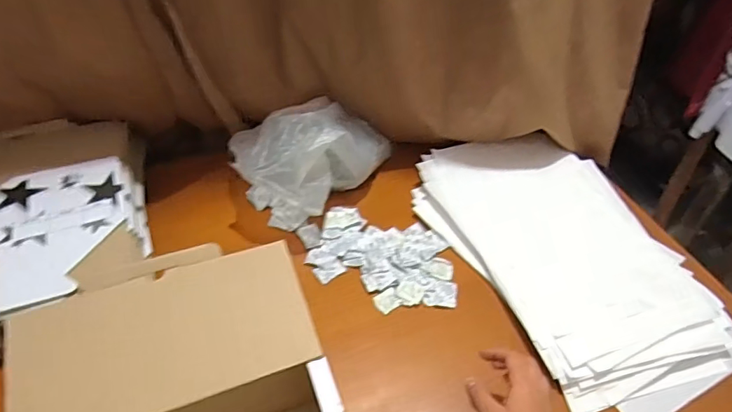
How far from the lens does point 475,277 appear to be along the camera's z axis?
2.294 feet

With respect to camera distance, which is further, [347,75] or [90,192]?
[347,75]

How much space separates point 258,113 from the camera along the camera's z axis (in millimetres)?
821

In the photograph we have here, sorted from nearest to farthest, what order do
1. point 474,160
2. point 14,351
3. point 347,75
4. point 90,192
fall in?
point 14,351
point 90,192
point 347,75
point 474,160

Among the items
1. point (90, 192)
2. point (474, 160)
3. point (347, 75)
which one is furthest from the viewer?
point (474, 160)

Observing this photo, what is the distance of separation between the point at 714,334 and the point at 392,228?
0.442 metres

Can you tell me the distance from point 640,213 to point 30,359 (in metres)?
0.804

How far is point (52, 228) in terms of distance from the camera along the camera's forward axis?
63.3cm

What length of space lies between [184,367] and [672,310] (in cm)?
56.7

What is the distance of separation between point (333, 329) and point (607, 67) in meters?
0.558

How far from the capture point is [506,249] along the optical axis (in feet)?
2.403

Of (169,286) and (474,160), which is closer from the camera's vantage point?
(169,286)

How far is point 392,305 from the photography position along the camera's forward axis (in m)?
0.672

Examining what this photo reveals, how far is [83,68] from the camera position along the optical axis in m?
0.727

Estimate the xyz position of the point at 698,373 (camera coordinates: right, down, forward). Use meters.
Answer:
(0.404, 0.203, 0.605)

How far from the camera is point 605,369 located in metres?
0.582

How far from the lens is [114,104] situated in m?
0.795

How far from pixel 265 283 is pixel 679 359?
0.504 meters

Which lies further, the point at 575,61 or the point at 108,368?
the point at 575,61

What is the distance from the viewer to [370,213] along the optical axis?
794mm

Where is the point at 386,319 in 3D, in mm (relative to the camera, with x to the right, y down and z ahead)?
(27, 146, 662)

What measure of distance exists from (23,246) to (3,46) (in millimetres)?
255

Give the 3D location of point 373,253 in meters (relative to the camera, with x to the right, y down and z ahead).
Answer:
(0.010, 0.066, 0.721)
